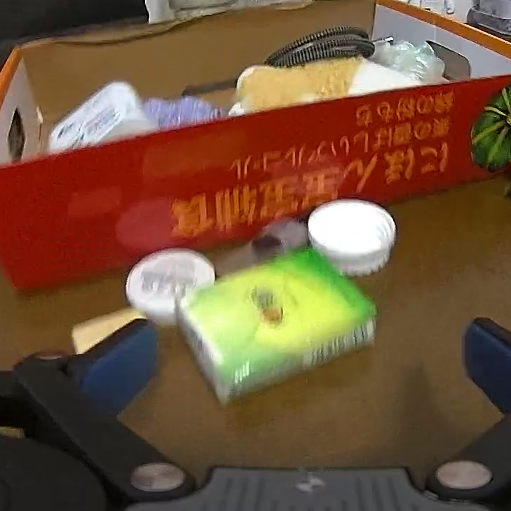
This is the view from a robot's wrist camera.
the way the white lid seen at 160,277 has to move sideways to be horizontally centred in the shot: right.
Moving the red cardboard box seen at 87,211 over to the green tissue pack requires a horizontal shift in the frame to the right.
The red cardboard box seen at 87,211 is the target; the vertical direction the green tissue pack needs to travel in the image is up.
